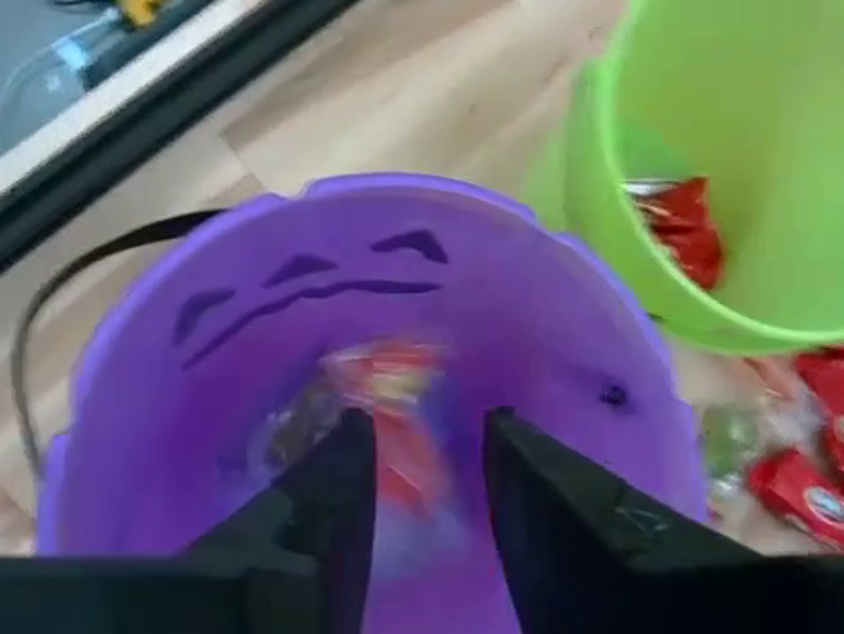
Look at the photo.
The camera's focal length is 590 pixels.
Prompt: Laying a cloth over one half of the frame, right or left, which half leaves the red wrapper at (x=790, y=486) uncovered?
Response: left

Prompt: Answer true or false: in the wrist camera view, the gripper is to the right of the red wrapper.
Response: false

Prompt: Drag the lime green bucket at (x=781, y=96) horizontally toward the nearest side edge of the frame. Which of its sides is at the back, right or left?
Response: left

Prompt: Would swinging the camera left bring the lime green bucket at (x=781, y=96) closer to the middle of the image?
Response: no

